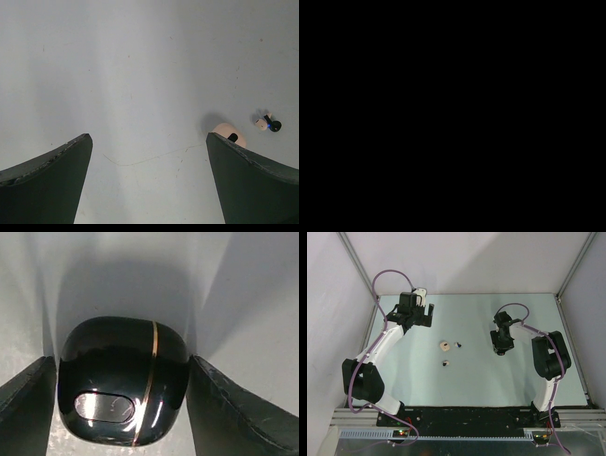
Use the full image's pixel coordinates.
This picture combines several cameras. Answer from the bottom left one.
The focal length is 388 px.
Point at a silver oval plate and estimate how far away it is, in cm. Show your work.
Position in the image: (104, 408)
Endpoints: (74, 404), (134, 410)
Size in the image = sqrt((134 - 74)**2 + (410 - 404)**2) = 60 px
Physical size ~ 2.0 cm
Depth = focal length * physical size / size in the image = 388 * 2.0 / 60 = 12.9 cm
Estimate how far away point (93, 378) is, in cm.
12.5
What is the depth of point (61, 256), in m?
0.13
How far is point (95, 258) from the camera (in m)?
0.13
